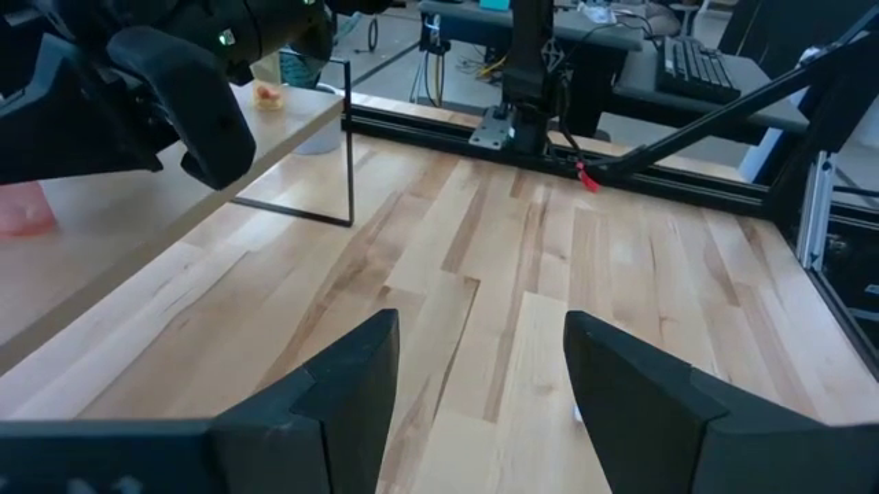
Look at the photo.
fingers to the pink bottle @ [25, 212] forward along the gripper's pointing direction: 0.10m.
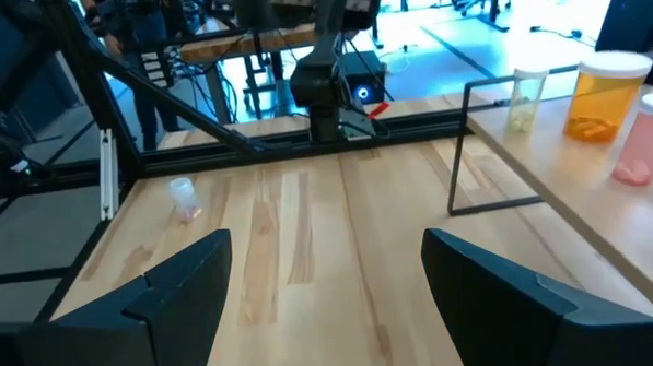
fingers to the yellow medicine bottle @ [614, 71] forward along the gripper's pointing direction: 0.19m.
